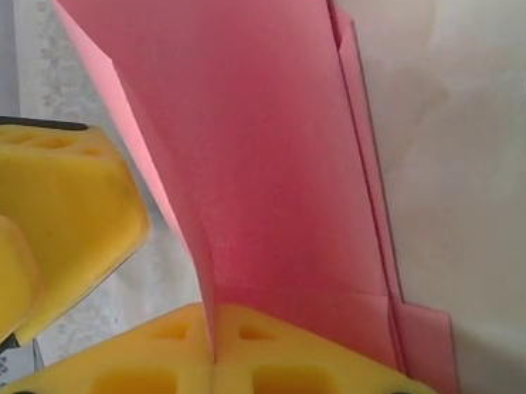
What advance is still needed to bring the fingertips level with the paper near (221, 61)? 0.038 metres
